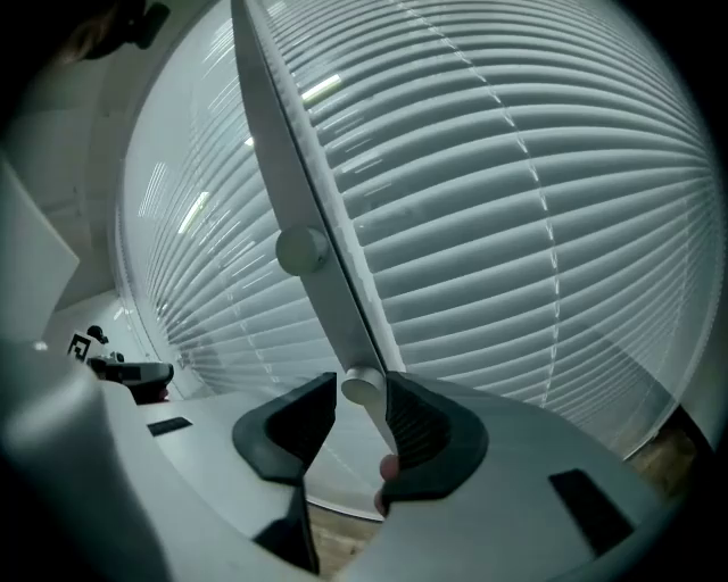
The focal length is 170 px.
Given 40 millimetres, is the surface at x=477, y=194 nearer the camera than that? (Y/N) N
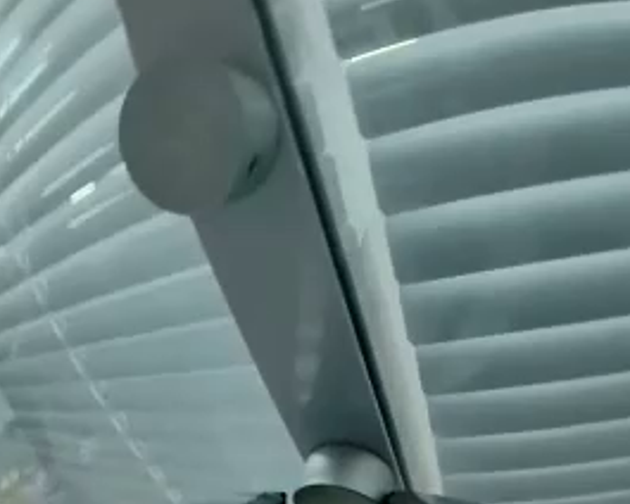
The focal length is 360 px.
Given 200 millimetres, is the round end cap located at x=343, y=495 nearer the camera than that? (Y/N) Y
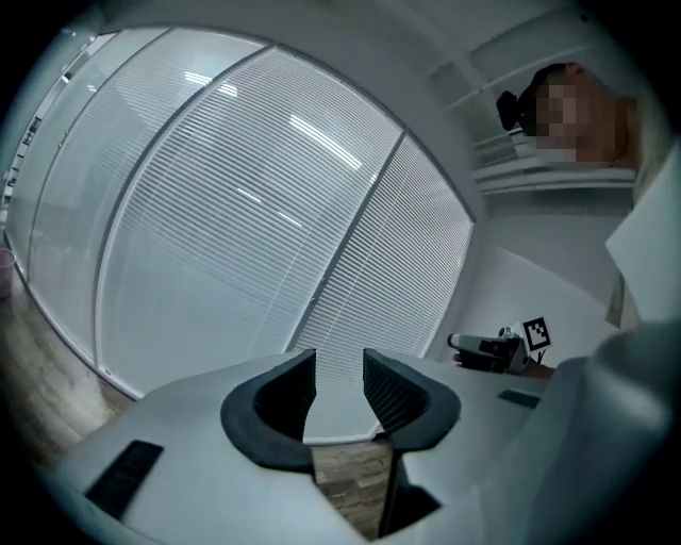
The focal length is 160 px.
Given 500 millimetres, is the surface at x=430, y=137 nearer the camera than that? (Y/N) N
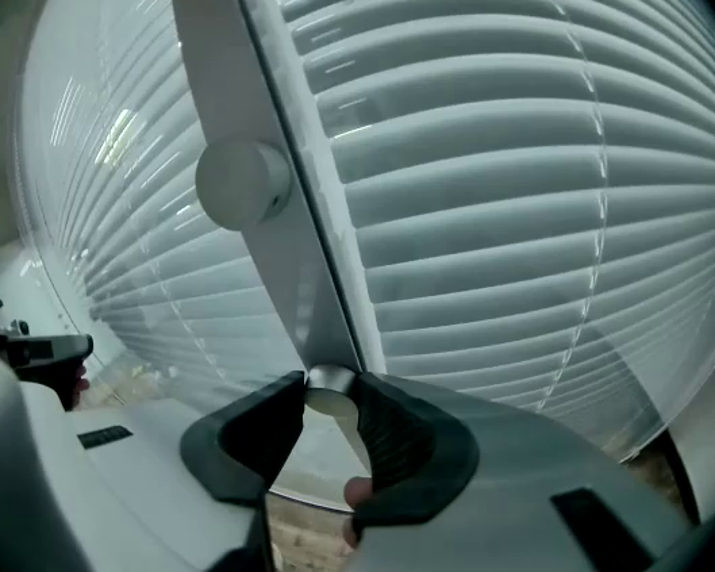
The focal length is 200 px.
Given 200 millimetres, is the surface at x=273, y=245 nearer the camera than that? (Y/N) Y
